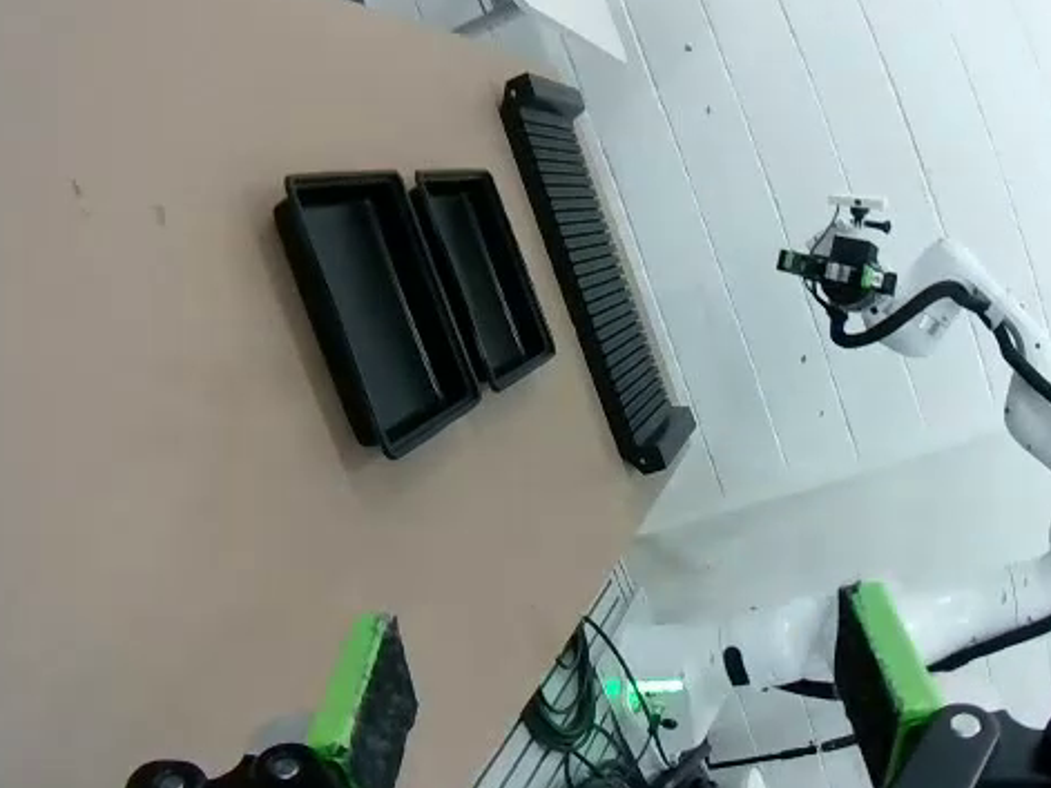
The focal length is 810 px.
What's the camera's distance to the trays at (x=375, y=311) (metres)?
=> 0.546 m
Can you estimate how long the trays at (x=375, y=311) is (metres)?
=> 0.188 m
